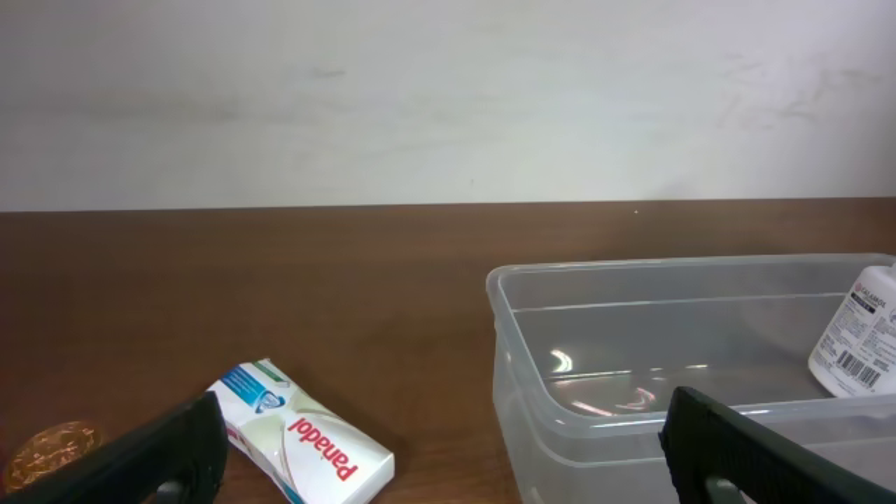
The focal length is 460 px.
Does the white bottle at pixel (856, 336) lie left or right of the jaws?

right

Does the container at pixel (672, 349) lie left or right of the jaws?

right

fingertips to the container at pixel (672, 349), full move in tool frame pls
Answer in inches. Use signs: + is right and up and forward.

(6.7, -5.7, 8.1)

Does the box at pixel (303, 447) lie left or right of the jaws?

left

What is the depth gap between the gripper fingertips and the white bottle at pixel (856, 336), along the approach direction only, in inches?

7.5

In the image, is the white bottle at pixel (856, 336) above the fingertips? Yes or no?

yes

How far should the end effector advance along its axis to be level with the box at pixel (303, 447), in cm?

10.1

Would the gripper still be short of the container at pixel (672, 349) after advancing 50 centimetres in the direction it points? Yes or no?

no

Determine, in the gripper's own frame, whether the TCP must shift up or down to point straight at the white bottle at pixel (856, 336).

down

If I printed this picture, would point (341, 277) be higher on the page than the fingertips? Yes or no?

yes

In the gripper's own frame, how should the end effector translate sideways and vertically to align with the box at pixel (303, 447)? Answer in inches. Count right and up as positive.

(-3.1, -5.1)

